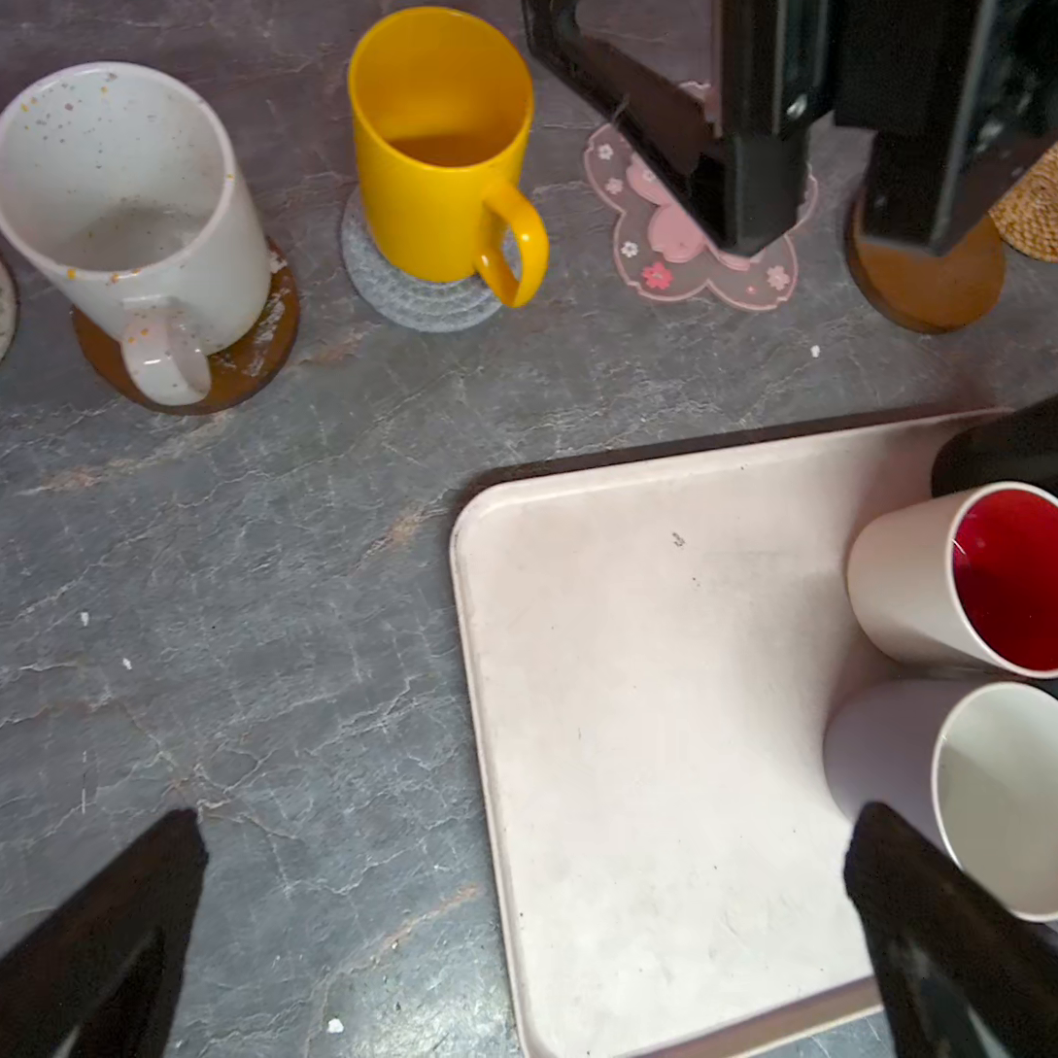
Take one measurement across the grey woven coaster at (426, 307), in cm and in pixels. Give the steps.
True span ≈ 9.0 cm
Edge pixels: (340, 232), (472, 326)
Span in the image = √((472 − 340)² + (326 − 232)²) = 162 px
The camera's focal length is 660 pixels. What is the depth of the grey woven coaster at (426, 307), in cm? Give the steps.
Distance = focal length × true span / span in the image = 660 × 9.0 / 162 = 36.7 cm
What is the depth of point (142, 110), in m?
0.28
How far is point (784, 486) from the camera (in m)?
0.39
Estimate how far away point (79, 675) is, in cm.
31.0
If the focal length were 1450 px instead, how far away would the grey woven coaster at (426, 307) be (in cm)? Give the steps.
Distance = focal length × true span / span in the image = 1450 × 9.0 / 162 = 80.6 cm
